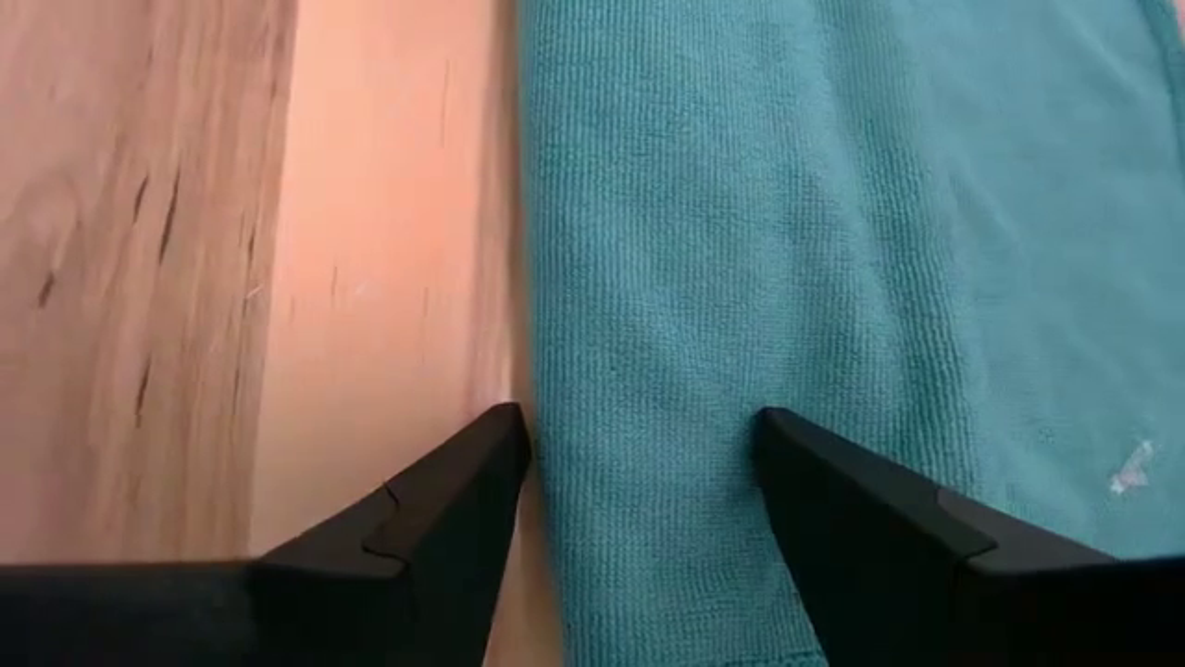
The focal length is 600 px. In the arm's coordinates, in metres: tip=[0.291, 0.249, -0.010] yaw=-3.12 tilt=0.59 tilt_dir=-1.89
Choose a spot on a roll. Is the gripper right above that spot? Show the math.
Roll: at (647, 260)
Going straight down, the gripper lands at: (648, 438)
Offset right in the image: about -0.001 m
Offset up in the image: about 0.031 m
Image right, in the arm's axes = (cos(yaw), sin(yaw)) = (cos(-3.12), sin(-3.12)) = (-1.000, -0.022)
Image up, in the arm's axes = (-sin(yaw), cos(yaw)) = (0.022, -1.000)
Move = offset right * image right + offset up * image up = -0.001 * (-1.000, -0.022) + 0.031 * (0.022, -1.000) = (0.002, -0.031) m
Target = tip + move = (0.291, 0.249) + (0.002, -0.031) = (0.293, 0.218) m
Distance to move = sqrt(0.002^2 + (-0.031)^2) = 0.031 m
Lined up (within 0.02 m)? 0.031 >= 0.02, so no
